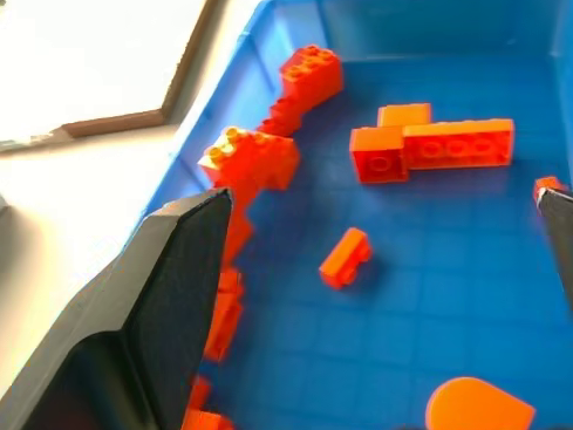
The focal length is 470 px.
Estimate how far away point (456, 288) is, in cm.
21.9
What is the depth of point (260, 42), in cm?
31.9
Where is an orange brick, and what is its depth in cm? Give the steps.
Location: (468, 143)
Opposite edges: (405, 147), (512, 142)
Apparent size = √((512 - 405)² + (147 - 142)²) = 107 px
Actual size ≈ 5.7 cm
Depth = focal length × actual size / apparent size = 470 × 5.7 / 107 = 25.0 cm
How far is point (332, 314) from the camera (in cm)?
22.3
